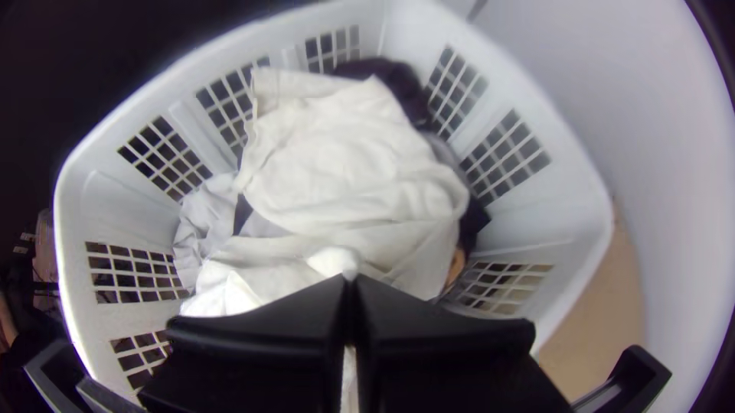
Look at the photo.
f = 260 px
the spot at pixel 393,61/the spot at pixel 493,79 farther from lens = the spot at pixel 393,61
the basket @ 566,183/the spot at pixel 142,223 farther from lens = the spot at pixel 142,223
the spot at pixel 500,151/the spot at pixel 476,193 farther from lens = the spot at pixel 476,193
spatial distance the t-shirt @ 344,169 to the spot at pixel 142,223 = 31.3 centimetres
